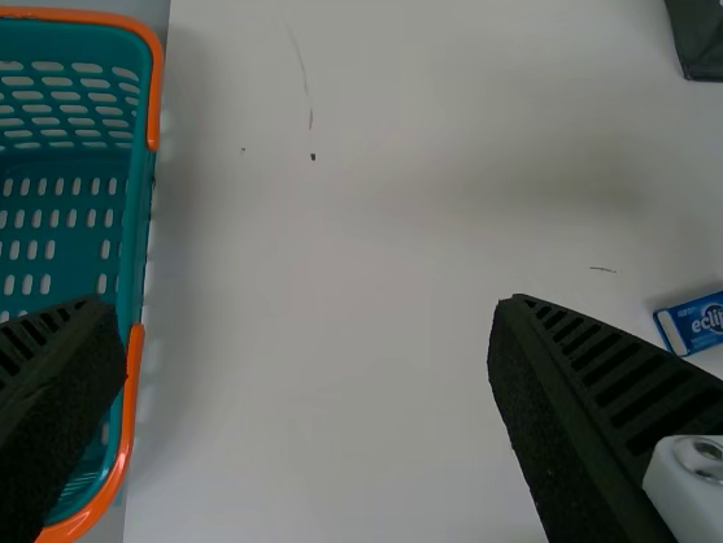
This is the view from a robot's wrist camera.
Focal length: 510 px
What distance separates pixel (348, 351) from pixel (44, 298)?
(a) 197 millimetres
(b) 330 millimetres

b

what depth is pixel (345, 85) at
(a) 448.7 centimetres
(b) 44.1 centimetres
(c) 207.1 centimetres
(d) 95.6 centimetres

b

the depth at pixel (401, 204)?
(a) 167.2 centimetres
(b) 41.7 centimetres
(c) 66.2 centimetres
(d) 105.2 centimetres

b

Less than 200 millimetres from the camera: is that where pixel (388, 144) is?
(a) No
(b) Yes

a

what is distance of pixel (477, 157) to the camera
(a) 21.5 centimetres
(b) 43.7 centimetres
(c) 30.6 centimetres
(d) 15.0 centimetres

b

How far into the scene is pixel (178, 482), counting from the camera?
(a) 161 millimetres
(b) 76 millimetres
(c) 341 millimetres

c

